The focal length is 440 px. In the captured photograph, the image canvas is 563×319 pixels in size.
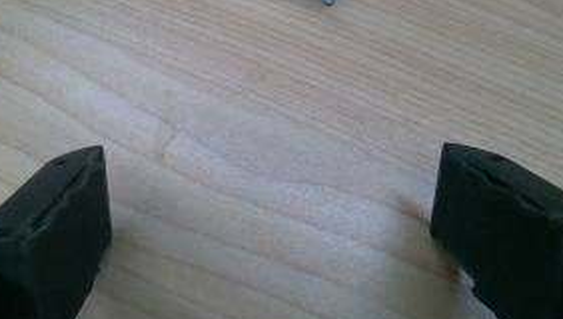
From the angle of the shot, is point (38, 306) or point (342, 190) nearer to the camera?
point (38, 306)

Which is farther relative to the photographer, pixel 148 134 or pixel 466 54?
pixel 466 54

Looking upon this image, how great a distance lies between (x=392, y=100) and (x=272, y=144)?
3.7 cm

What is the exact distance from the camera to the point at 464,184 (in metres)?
0.082

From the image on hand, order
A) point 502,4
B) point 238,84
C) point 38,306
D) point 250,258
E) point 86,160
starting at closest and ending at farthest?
point 38,306 → point 86,160 → point 250,258 → point 238,84 → point 502,4

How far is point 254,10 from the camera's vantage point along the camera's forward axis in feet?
0.446

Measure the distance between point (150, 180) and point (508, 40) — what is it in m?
0.115

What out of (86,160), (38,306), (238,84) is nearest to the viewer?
(38,306)

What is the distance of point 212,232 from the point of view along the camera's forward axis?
0.103m

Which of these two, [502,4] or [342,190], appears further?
[502,4]

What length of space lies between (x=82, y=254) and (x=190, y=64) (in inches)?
2.70

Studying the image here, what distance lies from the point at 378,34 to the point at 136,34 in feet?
0.244

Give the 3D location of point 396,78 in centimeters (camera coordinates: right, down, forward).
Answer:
(3.3, -2.3, 12.8)

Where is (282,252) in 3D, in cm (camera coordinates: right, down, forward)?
(0.0, 2.1, 10.3)

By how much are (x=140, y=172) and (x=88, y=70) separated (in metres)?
0.038

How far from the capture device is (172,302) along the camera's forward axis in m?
0.095

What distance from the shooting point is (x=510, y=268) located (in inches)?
2.88

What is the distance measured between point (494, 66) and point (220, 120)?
82 millimetres

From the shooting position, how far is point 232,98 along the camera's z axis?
0.394 ft

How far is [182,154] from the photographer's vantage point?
111 millimetres

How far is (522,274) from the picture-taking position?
7.1 centimetres

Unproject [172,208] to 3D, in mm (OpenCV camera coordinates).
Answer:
(-27, 12, 105)

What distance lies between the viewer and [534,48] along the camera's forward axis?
0.454 ft
